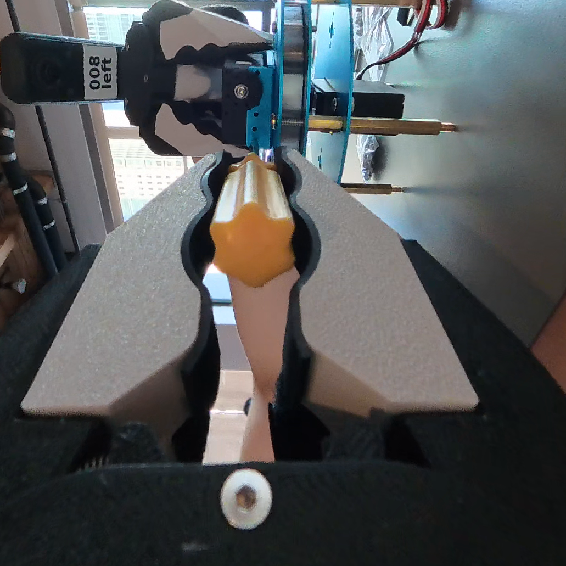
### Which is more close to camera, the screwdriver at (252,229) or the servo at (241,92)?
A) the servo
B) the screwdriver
B)

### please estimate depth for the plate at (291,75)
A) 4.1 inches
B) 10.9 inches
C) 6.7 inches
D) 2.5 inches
C)

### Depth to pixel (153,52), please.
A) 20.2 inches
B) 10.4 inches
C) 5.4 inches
B)

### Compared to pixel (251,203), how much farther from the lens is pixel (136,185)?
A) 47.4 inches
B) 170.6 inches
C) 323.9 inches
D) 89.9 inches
B)

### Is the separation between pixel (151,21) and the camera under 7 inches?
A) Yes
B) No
B)

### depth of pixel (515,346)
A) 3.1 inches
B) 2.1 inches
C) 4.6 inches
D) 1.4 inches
A)

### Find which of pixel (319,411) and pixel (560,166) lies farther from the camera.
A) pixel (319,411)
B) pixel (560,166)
B)

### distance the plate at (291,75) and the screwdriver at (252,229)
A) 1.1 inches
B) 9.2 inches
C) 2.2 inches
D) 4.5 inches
D)

